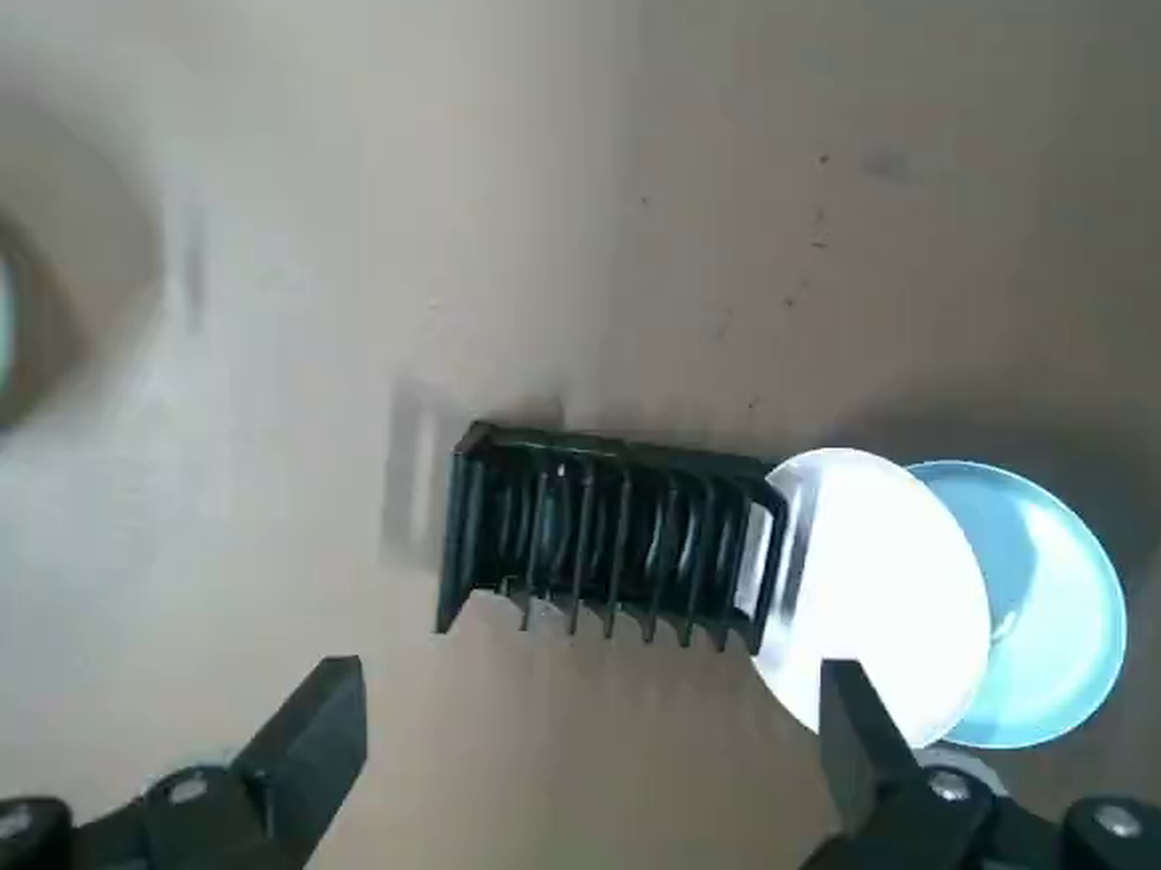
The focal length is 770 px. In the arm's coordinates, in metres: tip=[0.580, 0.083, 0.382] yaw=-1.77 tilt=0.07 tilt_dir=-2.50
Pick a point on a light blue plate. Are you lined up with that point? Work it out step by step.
Light blue plate: at (1060, 622)
Where the gripper would land: (599, 385)
Gap right in the picture ≈ 0.288 m
Gap up in the picture ≈ -0.145 m
Picture right, in the arm's axes = (cos(yaw), sin(yaw)) = (cos(-1.77), sin(-1.77)) = (-0.198, -0.980)
Picture up, in the arm's axes = (-sin(yaw), cos(yaw)) = (0.980, -0.198)
Move = gap right * picture right + gap up * picture up = 0.288 * (-0.198, -0.980) + (-0.145) * (0.980, -0.198) = (-0.199, -0.254) m
Goal = tip + move = (0.580, 0.083) + (-0.199, -0.254) = (0.381, -0.171) m
Distance to move = sqrt((-0.199)^2 + (-0.254)^2) = 0.323 m
Lined up (within 0.02 m)? 0.323 >= 0.02, so no
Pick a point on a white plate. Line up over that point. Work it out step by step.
White plate: at (883, 590)
Where the gripper would land: (599, 385)
Gap right in the picture ≈ 0.172 m
Gap up in the picture ≈ -0.118 m
Picture right, in the arm's axes = (cos(yaw), sin(yaw)) = (cos(-1.77), sin(-1.77)) = (-0.198, -0.980)
Picture up, in the arm's axes = (-sin(yaw), cos(yaw)) = (0.980, -0.198)
Move = gap right * picture right + gap up * picture up = 0.172 * (-0.198, -0.980) + (-0.118) * (0.980, -0.198) = (-0.150, -0.145) m
Goal = tip + move = (0.580, 0.083) + (-0.150, -0.145) = (0.430, -0.062) m
Distance to move = sqrt((-0.150)^2 + (-0.145)^2) = 0.209 m
Lined up before moving (within 0.02 m)? 0.209 >= 0.02, so no
